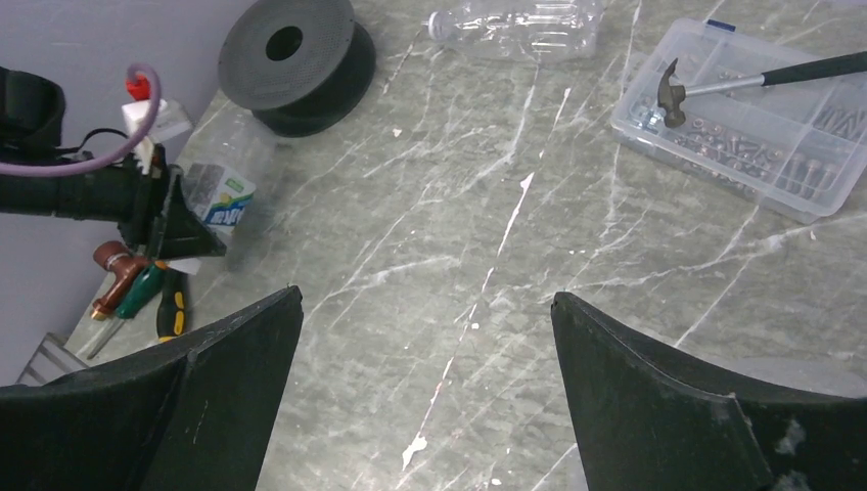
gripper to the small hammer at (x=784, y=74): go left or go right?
right

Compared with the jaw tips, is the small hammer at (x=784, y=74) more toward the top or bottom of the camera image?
top

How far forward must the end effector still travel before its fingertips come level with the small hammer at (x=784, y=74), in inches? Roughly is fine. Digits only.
11

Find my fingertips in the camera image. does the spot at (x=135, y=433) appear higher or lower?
lower

